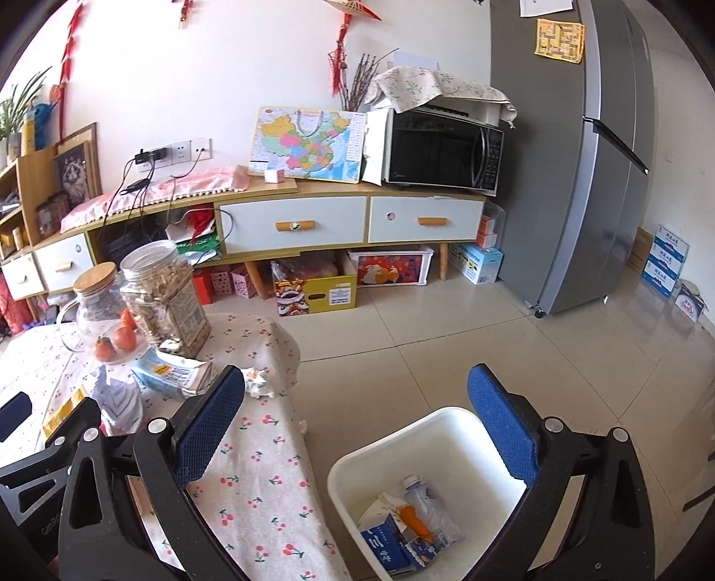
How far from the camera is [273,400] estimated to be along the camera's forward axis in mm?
300

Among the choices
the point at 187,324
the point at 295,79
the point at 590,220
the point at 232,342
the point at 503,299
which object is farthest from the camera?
the point at 503,299

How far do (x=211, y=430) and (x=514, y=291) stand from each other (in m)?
1.28

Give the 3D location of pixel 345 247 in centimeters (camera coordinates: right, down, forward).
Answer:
(-4.4, -15.3, 95.4)

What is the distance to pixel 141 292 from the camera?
26.3cm

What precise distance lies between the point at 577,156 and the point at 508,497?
3.353 feet

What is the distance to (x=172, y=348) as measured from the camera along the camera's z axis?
0.31m

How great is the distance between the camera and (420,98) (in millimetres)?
657

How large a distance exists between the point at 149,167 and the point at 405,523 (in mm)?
1361

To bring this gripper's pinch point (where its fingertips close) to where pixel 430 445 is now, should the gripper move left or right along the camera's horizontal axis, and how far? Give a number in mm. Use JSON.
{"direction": "right", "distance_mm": 113}

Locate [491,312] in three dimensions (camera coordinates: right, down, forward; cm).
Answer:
(53.2, 8.1, 100.9)

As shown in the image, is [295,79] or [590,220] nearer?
[590,220]

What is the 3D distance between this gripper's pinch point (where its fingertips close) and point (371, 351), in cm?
70.0

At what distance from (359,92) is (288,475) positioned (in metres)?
1.13

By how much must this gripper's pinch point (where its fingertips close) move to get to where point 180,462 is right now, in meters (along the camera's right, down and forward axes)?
(-0.052, 0.012, -0.074)

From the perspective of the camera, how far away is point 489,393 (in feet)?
0.29

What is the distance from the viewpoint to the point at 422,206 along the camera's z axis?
931 millimetres

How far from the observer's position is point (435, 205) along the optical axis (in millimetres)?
938

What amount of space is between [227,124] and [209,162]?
0.17 m

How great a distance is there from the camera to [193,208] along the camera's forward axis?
0.76 meters

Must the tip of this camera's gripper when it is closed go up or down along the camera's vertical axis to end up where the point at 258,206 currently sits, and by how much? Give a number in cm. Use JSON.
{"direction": "up", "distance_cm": 29.8}

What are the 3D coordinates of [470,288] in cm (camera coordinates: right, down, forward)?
(49.3, -1.3, 114.3)

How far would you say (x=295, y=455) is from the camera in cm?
24.4

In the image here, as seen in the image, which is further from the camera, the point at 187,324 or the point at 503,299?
the point at 503,299

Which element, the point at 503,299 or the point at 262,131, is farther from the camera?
the point at 503,299

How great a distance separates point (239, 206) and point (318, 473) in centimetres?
75.5

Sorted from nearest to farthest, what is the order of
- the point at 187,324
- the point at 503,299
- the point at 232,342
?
1. the point at 187,324
2. the point at 232,342
3. the point at 503,299
